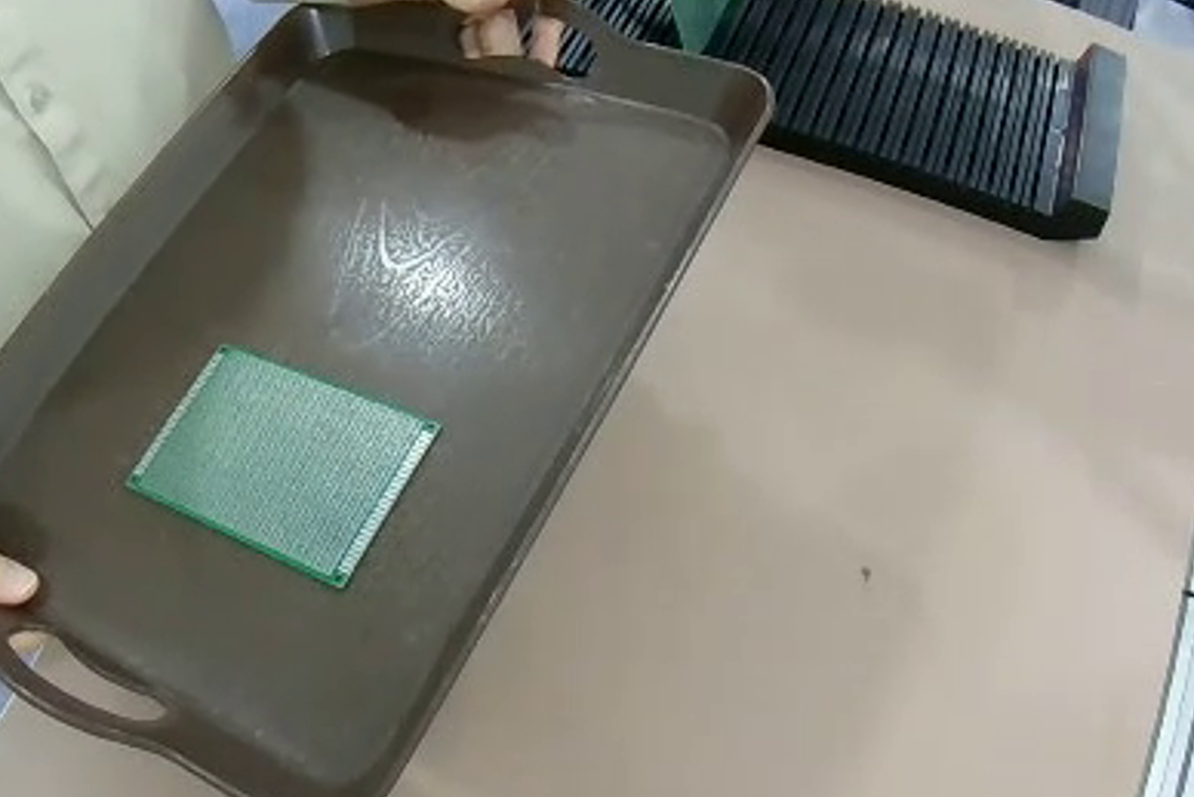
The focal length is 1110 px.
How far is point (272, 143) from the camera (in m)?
0.583
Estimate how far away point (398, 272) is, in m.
0.523
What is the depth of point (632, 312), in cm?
48.3
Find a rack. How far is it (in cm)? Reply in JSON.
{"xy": [915, 90], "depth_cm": 69.5}
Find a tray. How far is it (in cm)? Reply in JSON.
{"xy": [484, 300], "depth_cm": 50.3}
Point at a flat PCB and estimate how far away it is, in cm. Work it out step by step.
Pixel: (284, 460)
Edge pixels: (241, 542), (318, 380)
Size in pixels = sqrt((318 - 241)**2 + (542 - 380)**2) = 179 px
True size ~ 8.3 cm
Distance = focal length * true size / size in pixels = 1110 * 8.3 / 179 = 51.5 cm
